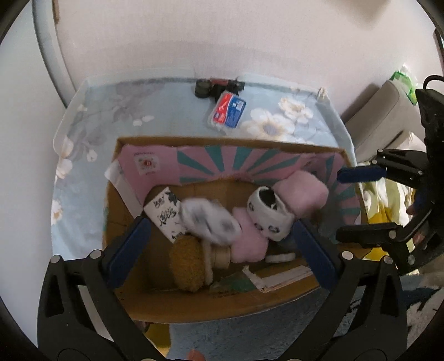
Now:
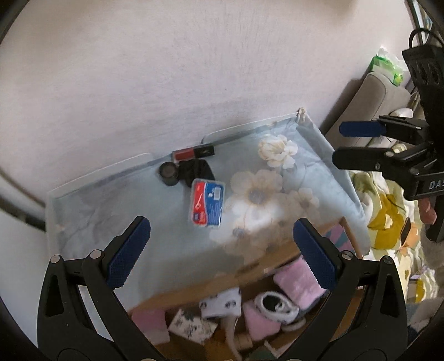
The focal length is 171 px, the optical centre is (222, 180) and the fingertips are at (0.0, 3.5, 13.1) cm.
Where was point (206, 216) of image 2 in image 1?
[225, 118]
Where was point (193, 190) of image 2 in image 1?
[221, 98]
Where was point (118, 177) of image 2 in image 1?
[158, 83]
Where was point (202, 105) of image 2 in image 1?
[246, 46]
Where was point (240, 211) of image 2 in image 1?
[253, 133]
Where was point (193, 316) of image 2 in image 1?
[177, 199]
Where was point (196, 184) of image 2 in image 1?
[225, 95]
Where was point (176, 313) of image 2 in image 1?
[161, 190]
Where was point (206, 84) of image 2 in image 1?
[253, 30]
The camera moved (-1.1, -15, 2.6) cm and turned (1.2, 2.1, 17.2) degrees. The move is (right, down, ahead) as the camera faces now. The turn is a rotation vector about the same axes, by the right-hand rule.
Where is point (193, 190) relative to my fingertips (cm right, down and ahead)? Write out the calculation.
In image 1: (221, 98)
Lens distortion: too large to triangulate
Depth by eye ≈ 25.6 cm
Right of the camera = (x − centre x) × depth / focal length = (193 − 222) × 25.6 / 171 = -4.3 cm
Down from the camera = (y − centre y) × depth / focal length = (190 − 180) × 25.6 / 171 = 1.5 cm
Offset = (right, down, depth) − fingertips = (-4.3, 1.5, 25.6) − (0.0, 3.5, 13.1) = (-4.3, -2.0, 12.5) cm
If I closed now, would that point be between the fingertips? no
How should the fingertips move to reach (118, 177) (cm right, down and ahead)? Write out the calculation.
In image 1: (158, 83)
Lens distortion: too large to triangulate
Depth by eye ≈ 28.0 cm
Right of the camera ≈ -19.6 cm
Down from the camera ≈ -0.5 cm
Offset = (right, down, depth) − fingertips = (-19.6, -0.5, 28.0) − (0.0, 3.5, 13.1) = (-19.6, -4.0, 14.9) cm
If I closed now, would that point be between the fingertips? no
